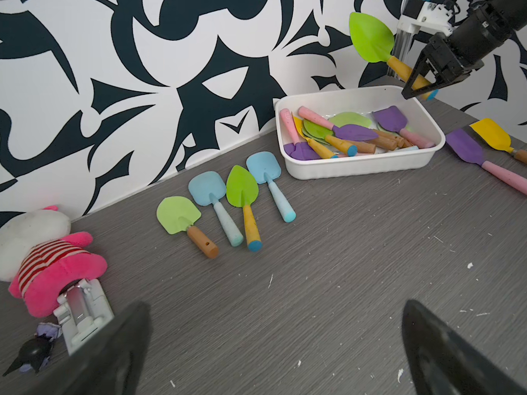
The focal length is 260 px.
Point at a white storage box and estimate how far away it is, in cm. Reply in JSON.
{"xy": [361, 100], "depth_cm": 71.8}
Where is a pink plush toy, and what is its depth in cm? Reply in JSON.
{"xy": [34, 255], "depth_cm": 41.3}
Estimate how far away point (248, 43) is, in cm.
58.7
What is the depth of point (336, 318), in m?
0.399
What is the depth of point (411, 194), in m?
0.541
